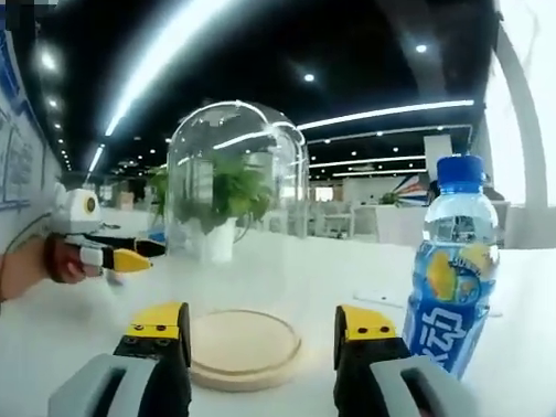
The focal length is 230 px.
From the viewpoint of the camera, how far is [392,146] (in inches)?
183.60

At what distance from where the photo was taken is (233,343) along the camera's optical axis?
22.5 centimetres

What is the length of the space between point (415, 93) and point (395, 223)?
8.911 ft

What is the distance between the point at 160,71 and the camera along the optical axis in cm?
244.9

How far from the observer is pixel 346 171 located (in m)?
5.03

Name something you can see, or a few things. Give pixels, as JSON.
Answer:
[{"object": "clear glass dome", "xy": [235, 203]}, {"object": "white table", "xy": [552, 309]}]

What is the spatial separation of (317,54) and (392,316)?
2.85 meters

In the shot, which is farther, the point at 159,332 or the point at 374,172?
the point at 374,172

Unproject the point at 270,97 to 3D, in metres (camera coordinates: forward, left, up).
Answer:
(3.295, 0.094, 1.697)

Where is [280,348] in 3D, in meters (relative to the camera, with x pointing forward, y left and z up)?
(0.223, -0.005, -0.153)

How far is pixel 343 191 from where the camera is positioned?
5.11 metres

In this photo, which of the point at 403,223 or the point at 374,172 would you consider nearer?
the point at 403,223

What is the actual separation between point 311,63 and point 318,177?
2.90 m

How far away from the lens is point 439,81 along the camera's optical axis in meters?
2.33

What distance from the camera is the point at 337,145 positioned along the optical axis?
5030 mm

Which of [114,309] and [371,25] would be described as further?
[371,25]

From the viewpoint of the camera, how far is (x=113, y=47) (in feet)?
5.82

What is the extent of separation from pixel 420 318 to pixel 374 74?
3.25 meters
